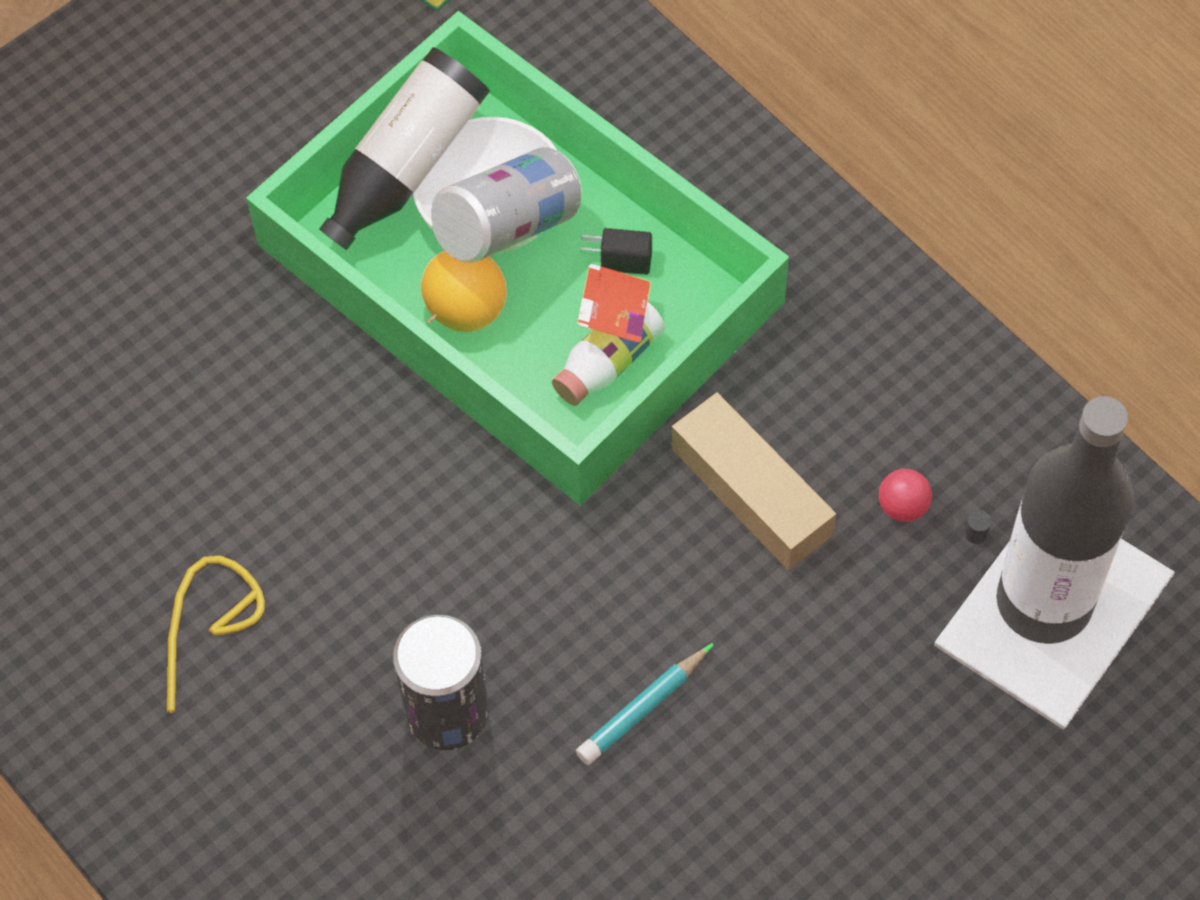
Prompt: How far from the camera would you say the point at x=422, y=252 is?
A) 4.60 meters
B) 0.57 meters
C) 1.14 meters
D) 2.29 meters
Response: D)

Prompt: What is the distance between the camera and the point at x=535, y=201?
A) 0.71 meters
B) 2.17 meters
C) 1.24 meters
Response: B)

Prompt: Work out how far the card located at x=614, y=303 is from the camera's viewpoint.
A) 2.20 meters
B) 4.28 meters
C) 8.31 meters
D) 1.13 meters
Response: A)

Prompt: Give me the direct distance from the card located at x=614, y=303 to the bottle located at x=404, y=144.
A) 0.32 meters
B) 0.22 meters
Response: B)

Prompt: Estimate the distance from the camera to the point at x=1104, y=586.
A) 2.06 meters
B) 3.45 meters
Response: A)

